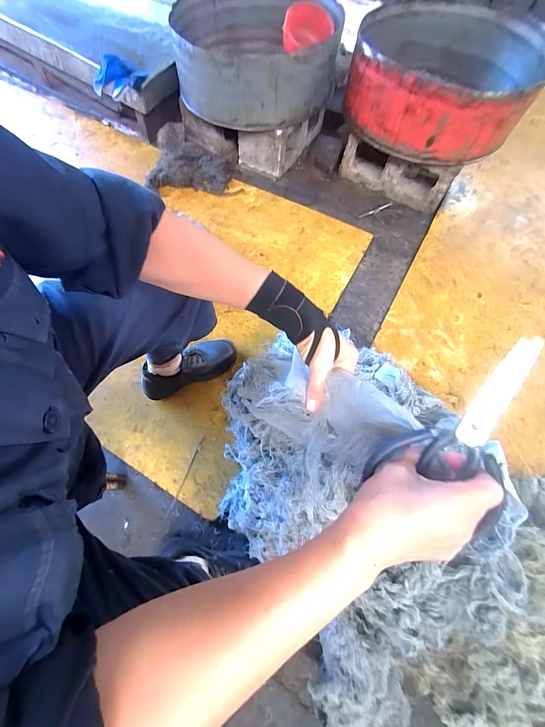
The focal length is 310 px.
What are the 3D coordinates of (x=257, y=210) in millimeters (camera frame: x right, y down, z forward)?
(-62, -568, 1093)

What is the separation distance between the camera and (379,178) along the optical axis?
109.2 centimetres

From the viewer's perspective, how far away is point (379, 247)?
1.034 meters

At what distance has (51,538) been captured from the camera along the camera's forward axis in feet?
0.653

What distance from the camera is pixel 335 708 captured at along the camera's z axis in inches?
22.26

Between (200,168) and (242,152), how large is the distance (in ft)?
0.555

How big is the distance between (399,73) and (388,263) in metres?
0.493

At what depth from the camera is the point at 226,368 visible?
0.843 meters

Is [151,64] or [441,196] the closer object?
[441,196]

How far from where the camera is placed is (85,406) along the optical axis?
385mm

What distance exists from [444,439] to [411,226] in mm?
1019

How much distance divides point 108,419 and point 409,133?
45.47 inches

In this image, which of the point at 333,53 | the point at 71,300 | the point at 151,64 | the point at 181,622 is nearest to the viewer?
the point at 181,622

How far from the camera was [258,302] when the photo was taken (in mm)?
358

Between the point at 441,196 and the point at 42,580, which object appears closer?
the point at 42,580

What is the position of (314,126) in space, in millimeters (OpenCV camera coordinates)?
(162, -960, 1189)

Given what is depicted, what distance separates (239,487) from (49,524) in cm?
54.2

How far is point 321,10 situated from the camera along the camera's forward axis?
3.171ft

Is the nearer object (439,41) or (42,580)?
(42,580)

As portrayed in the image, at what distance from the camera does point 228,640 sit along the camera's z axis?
0.714ft

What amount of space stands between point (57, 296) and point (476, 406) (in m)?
0.490

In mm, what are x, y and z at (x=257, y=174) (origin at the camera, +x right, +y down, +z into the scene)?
(-64, -741, 1148)

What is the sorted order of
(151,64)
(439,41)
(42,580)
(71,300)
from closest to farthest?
(42,580) → (71,300) → (439,41) → (151,64)
